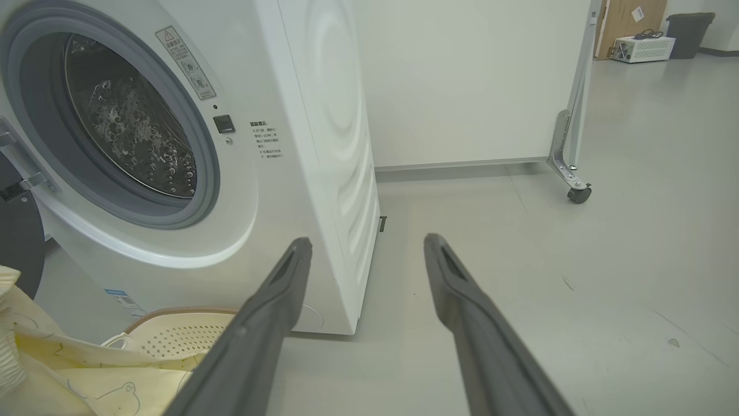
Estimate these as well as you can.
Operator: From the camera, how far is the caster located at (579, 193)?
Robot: 0.830 meters
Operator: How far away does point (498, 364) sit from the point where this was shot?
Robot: 0.069 meters
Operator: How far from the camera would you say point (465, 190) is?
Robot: 0.987 meters
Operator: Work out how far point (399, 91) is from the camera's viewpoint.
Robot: 0.886 meters
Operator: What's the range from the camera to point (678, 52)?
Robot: 2.012 meters
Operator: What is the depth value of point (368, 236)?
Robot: 0.725 meters
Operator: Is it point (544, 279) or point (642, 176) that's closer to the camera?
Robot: Point (544, 279)
